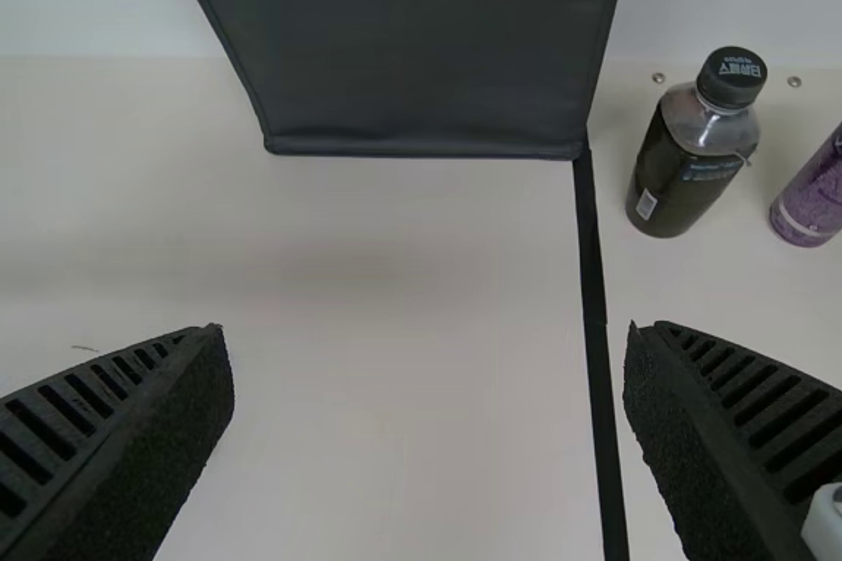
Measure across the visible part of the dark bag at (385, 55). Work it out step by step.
True size: about 29.3 cm
Edge pixels: (229, 55), (602, 55)
Size in pixels = 602 - 229 = 373 px
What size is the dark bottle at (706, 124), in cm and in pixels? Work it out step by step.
True size: about 16.4 cm
Edge pixels: (633, 222), (758, 57)
Size in pixels = sqrt((758 - 633)^2 + (222 - 57)^2) = 207 px
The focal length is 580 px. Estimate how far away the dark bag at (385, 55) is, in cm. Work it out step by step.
Depth = focal length * true size / size in pixels = 580 * 29.3 / 373 = 45.6 cm
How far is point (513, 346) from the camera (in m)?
0.466
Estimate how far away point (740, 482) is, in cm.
7.1
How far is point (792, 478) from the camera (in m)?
0.071
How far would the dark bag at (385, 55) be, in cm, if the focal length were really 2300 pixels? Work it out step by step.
Depth = focal length * true size / size in pixels = 2300 * 29.3 / 373 = 180.7 cm
